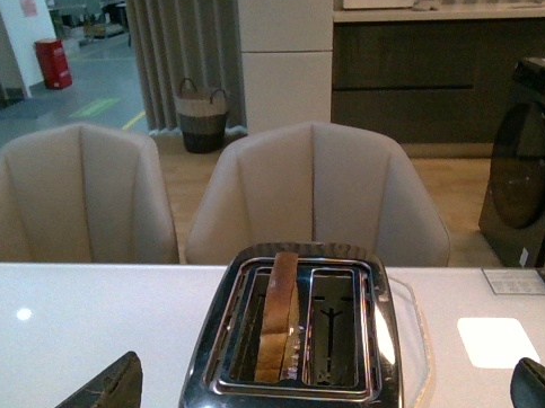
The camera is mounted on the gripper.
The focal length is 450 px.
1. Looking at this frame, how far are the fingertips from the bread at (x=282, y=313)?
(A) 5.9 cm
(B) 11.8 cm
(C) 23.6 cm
C
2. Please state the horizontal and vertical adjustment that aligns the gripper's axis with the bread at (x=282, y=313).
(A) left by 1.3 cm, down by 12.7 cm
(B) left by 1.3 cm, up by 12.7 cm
A
